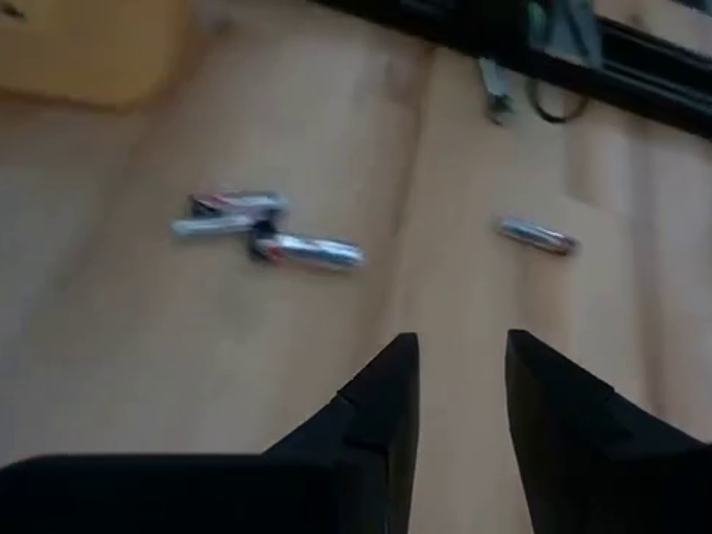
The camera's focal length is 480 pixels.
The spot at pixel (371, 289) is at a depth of 23.0 cm.
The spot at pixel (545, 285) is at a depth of 24.9 cm.
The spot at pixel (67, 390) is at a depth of 18.9 cm.
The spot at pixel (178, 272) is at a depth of 21.8 cm.
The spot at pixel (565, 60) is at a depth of 31.6 cm.
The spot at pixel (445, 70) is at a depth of 31.8 cm.
